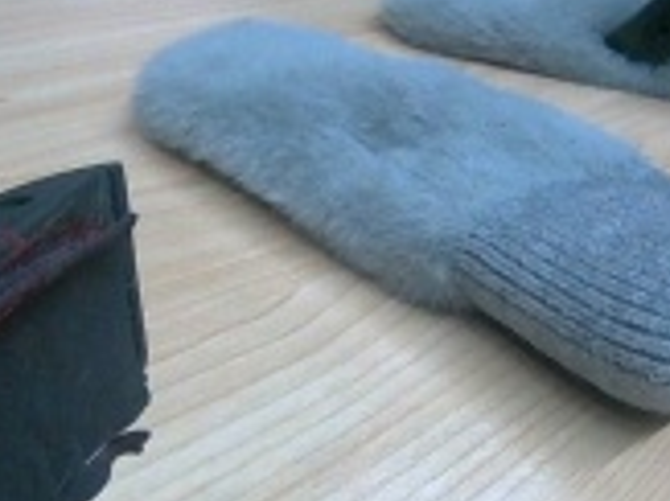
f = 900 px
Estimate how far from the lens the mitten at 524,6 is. about 36.8 centimeters
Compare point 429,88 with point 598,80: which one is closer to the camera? point 429,88
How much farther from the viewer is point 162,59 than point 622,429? about 10.2 centimeters
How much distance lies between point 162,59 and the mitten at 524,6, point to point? about 16.0 centimeters
